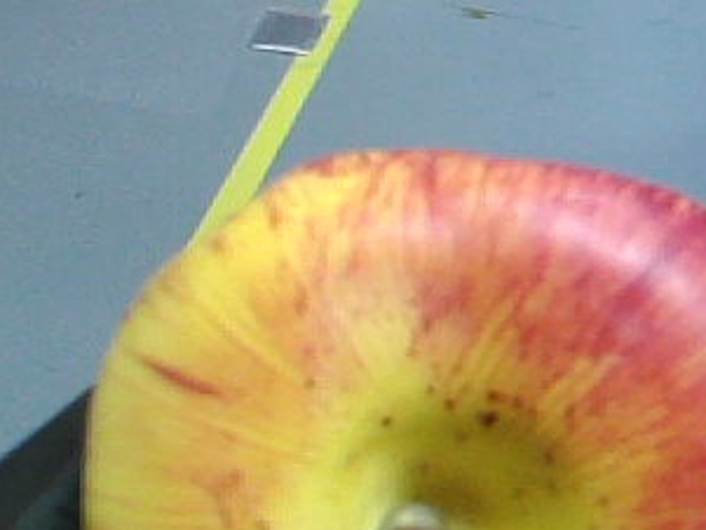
- Checking: how far is the apple @ (505,350) from my camera right now, in centimeters? Say it as you would aloud.
- ten centimetres
- Work out how far point (585,12) is from the camera's viewpoint. (in centimeters) Say it as you would aloud.
- one hundred ninety-five centimetres
- What's the distance between point (256,179) and the apple @ (505,350), in centimeters? Say it as you would aloud.
- one hundred seventy centimetres
